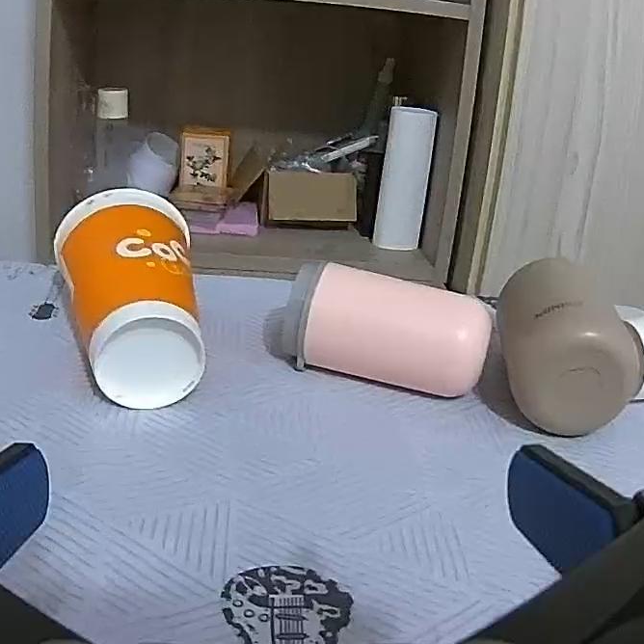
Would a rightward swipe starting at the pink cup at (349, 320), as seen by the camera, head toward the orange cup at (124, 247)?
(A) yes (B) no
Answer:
(B)
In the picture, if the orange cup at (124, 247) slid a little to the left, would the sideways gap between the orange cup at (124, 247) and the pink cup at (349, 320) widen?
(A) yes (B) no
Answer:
(A)
